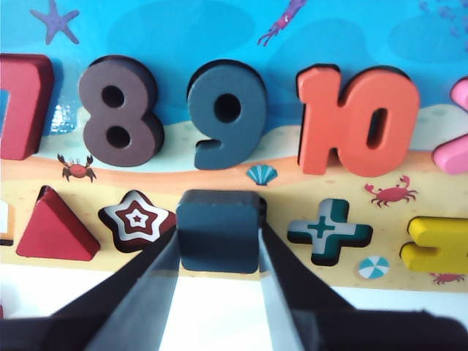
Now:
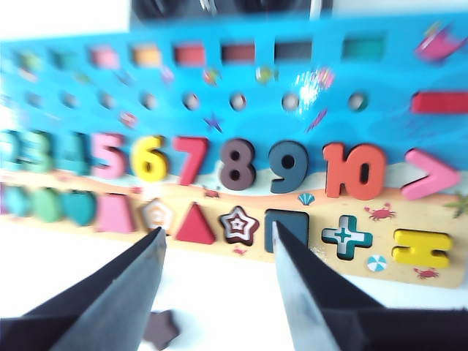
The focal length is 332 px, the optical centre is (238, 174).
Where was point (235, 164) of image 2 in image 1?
[116, 116]
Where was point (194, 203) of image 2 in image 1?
[47, 190]
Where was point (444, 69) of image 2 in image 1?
out of view
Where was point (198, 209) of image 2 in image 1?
[57, 200]
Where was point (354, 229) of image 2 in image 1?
[342, 220]
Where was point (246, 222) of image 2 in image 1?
[153, 215]
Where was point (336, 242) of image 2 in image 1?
[309, 239]
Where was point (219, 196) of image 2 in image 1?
[94, 174]
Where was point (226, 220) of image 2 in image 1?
[116, 213]
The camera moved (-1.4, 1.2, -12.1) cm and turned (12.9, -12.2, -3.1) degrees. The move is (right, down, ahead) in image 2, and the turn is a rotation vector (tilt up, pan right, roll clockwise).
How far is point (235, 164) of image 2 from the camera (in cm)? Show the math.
Same point in image 1: (116, 116)
Lens distortion: small
Without the rotation = (116, 116) rotated by (-12.9, 12.2, 3.1) degrees = (194, 188)
Parallax in x = 194 - 235 = -41 px
Pixels from centre = 194 - 238 = -44 px
Depth = (focal length · move right - pixels from centre · move ahead) / parallax = (332 · (-1.4) - (-44) · (-12.1)) / (-41) = (-464.8 - 532.4) / (-41) = -997.2 / (-41) = 24.3 cm
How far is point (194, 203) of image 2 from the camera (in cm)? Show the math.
Same point in image 1: (47, 190)
Lens distortion: small
Without the rotation = (47, 190) rotated by (-12.9, 12.2, 3.1) degrees = (125, 254)
Parallax in x = 125 - 194 = -69 px
Pixels from centre = 125 - 238 = -113 px
Depth = (focal length · move right - pixels from centre · move ahead) / parallax = (332 · (-1.4) - (-113) · (-12.1)) / (-69) = (-464.8 - 1367.3) / (-69) = -1832.1 / (-69) = 26.6 cm
